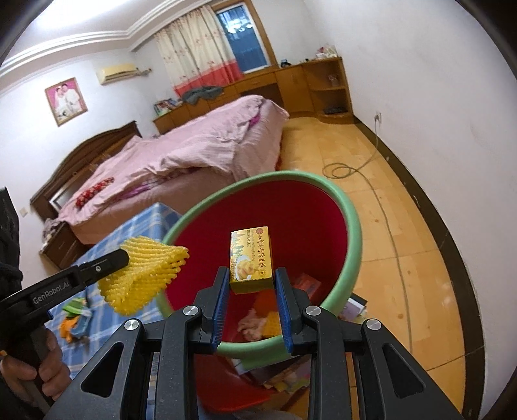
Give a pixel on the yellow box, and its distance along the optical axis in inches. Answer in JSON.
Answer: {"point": [250, 255], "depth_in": 4.9}
